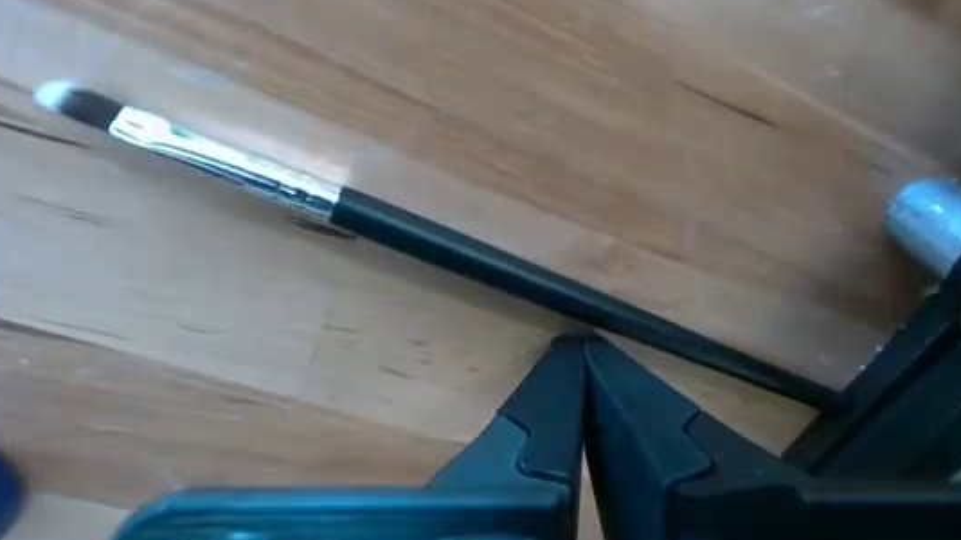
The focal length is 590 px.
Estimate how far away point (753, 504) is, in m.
0.042
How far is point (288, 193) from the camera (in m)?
0.087
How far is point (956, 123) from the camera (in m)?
0.090
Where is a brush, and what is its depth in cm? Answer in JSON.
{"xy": [315, 197], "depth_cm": 8.7}
